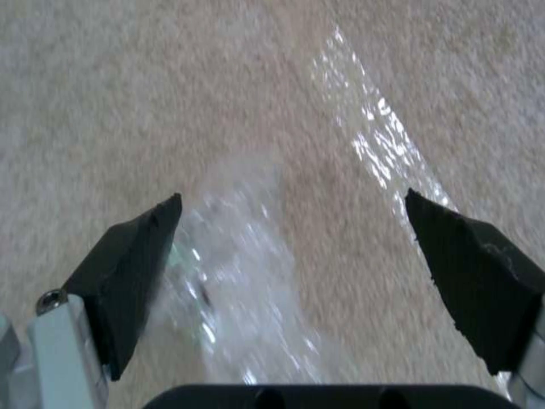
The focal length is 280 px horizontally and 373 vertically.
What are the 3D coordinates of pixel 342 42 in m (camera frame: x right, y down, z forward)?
(0.054, -0.092, 0.206)

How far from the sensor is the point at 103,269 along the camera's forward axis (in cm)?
7.6

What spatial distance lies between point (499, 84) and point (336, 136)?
0.139 metres

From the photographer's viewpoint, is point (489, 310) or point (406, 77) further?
point (406, 77)

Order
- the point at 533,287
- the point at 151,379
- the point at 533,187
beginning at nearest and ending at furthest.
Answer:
1. the point at 533,287
2. the point at 151,379
3. the point at 533,187

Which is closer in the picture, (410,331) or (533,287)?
(533,287)

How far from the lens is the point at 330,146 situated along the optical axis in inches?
7.30

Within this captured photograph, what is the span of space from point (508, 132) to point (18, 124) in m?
0.332

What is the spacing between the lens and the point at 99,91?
0.586 ft

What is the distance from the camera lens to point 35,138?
0.168 metres

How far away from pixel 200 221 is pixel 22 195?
102 millimetres

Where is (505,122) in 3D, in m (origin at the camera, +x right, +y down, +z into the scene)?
(0.175, -0.047, 0.204)

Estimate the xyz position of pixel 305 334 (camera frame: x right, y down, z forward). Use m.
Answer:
(0.020, 0.054, 0.157)

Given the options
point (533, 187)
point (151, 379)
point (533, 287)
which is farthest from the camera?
point (533, 187)

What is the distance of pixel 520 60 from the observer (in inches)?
8.62

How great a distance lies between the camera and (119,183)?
0.546ft

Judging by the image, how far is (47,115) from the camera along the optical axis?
0.172 m

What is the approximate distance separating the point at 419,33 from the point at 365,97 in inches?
2.68

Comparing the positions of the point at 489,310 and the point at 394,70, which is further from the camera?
the point at 394,70

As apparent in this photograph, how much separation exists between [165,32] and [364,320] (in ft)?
0.636

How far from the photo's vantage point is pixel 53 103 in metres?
0.174

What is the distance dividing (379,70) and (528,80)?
122mm

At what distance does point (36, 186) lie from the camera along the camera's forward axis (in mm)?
162
